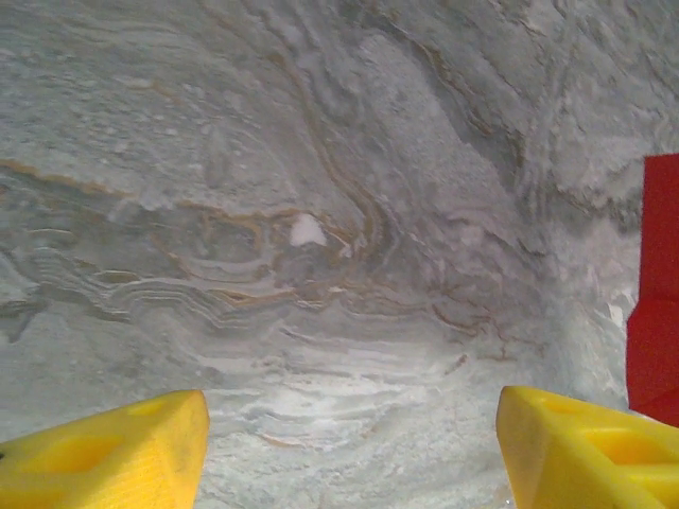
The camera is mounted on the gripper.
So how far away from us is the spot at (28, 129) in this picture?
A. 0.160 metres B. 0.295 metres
A
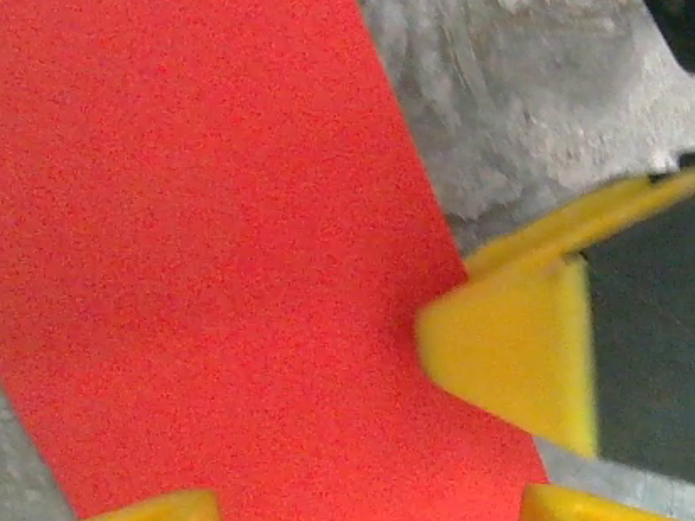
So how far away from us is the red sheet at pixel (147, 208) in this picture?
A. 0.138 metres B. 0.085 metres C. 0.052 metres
A
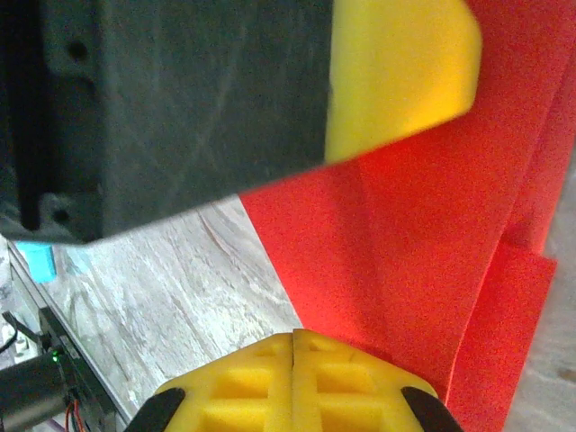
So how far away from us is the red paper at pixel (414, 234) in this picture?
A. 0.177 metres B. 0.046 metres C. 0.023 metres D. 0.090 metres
D
